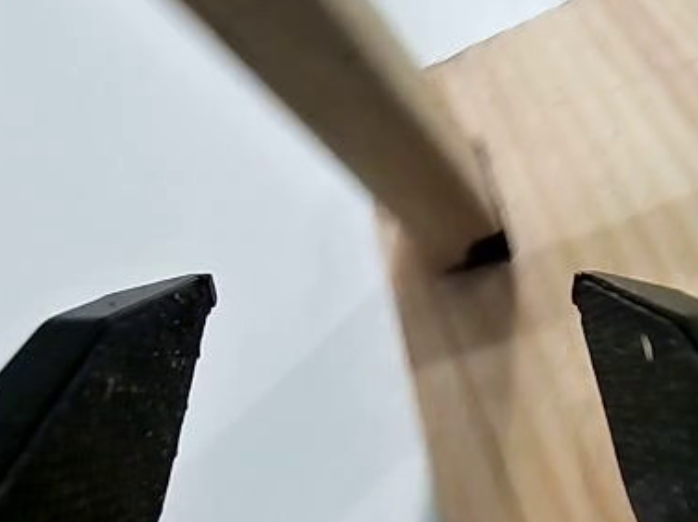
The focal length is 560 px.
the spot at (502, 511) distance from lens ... 12.2 centimeters
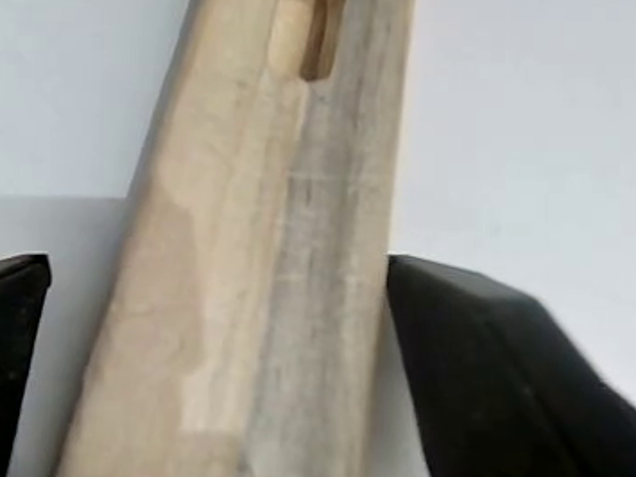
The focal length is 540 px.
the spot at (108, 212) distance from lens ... 11.5 centimeters
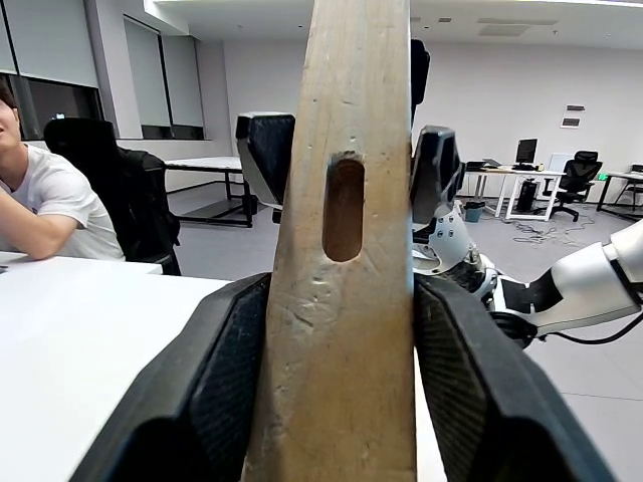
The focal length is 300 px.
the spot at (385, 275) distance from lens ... 8.0 centimeters
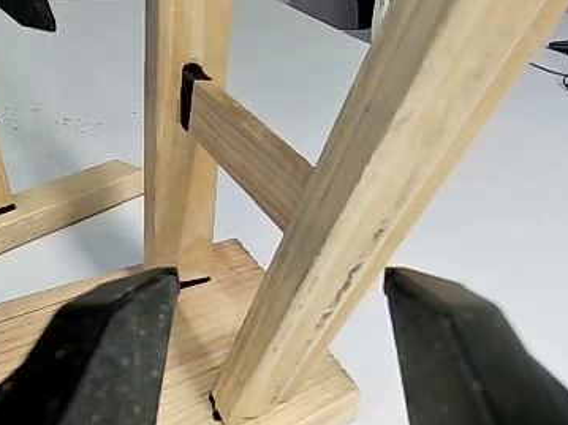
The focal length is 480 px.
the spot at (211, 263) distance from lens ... 25.9 centimeters
